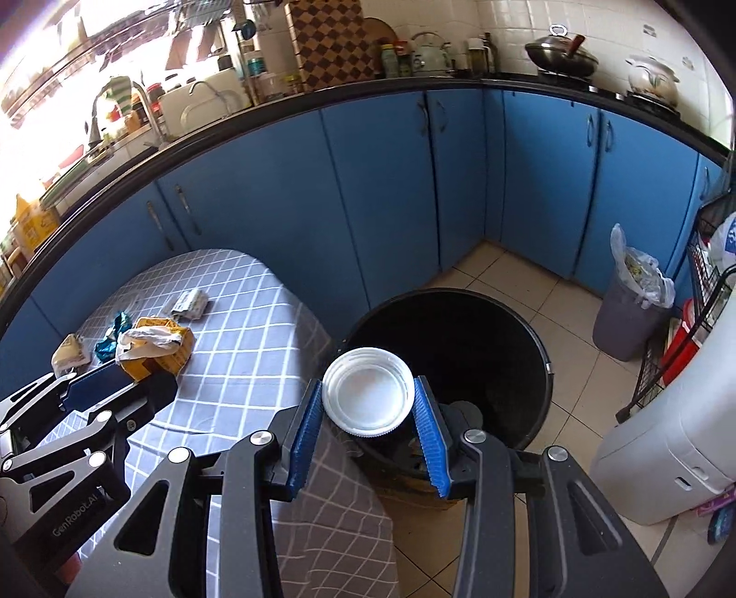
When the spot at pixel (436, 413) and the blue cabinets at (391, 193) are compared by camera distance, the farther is the blue cabinets at (391, 193).
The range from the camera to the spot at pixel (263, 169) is 0.508 m.
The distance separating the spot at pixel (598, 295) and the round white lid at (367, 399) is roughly 1.234 m.
